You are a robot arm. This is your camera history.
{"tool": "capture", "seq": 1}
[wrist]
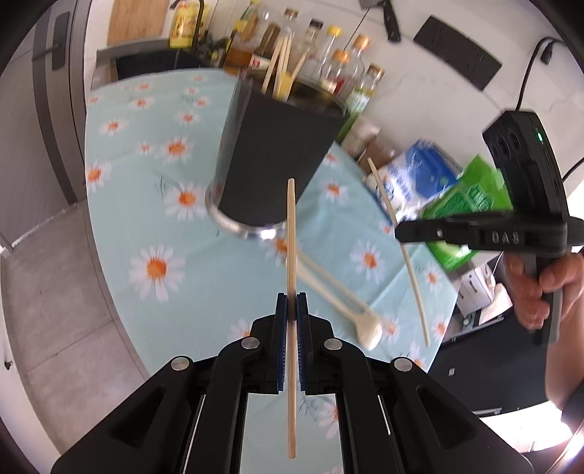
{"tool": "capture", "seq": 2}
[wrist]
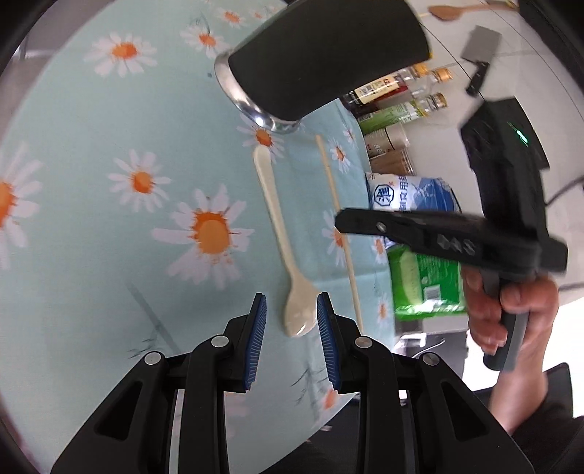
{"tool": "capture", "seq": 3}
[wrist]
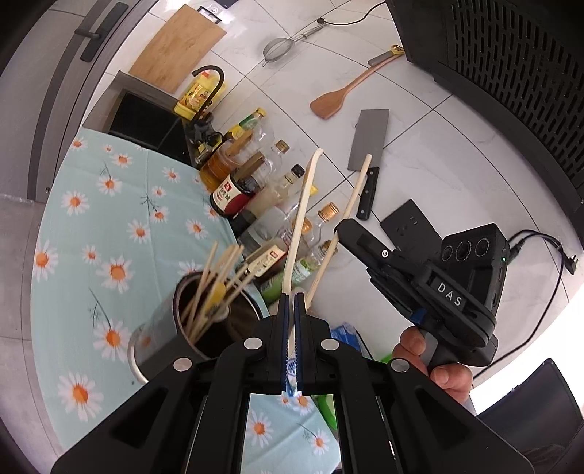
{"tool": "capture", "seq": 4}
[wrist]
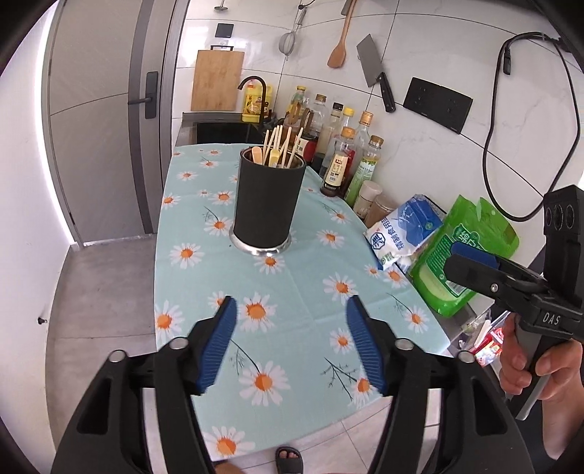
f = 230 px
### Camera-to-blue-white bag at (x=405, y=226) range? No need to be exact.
44 cm or so.

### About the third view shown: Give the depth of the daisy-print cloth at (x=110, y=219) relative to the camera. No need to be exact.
Roughly 30 cm from the viewpoint.

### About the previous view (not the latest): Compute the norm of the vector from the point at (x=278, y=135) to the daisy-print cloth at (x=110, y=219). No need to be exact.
Estimated: 54 cm.

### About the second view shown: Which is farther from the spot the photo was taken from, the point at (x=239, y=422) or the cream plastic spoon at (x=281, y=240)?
The cream plastic spoon at (x=281, y=240) is the more distant one.

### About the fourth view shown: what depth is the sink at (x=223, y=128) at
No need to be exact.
Maybe 109 cm.

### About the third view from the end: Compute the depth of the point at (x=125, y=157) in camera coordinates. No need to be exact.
9 cm, roughly.

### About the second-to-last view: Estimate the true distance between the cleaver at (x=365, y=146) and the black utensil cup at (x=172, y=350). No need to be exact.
They're about 54 cm apart.

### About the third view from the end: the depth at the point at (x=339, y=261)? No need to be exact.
It's 24 cm away.

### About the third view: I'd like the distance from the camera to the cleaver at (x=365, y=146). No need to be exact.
Maybe 49 cm.

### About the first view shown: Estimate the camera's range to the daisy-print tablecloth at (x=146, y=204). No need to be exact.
Around 23 cm.

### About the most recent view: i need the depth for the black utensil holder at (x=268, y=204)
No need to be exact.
It's 34 cm away.

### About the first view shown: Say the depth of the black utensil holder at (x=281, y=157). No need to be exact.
It's about 18 cm away.

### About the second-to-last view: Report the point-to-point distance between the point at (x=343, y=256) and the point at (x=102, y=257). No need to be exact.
Roughly 48 cm.

